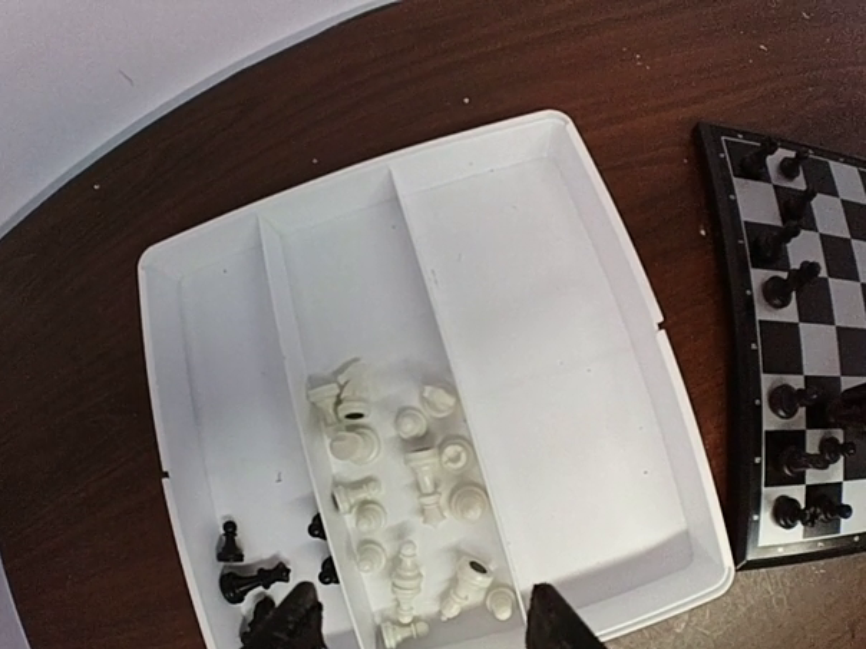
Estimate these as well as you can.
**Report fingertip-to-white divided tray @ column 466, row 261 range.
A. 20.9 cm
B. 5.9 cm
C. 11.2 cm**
A.

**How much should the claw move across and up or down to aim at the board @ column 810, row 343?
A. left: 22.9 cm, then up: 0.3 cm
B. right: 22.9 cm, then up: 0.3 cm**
B.

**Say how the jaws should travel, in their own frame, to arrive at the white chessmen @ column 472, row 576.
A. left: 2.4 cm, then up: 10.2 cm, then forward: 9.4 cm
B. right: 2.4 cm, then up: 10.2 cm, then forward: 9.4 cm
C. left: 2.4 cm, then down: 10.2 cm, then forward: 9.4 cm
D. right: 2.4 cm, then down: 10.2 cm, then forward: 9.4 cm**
D.

